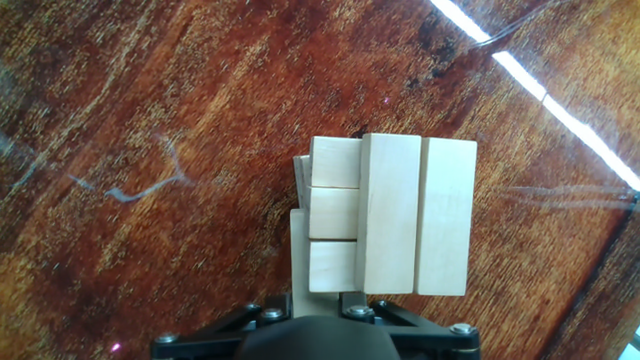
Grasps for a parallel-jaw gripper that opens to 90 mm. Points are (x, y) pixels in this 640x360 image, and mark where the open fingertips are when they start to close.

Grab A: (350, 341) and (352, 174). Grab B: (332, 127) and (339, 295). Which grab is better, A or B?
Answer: B

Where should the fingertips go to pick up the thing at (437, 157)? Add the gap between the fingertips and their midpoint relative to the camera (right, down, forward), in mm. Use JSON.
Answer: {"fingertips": [[362, 289], [389, 125]], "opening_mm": 90, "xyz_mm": [29, 17, 244]}

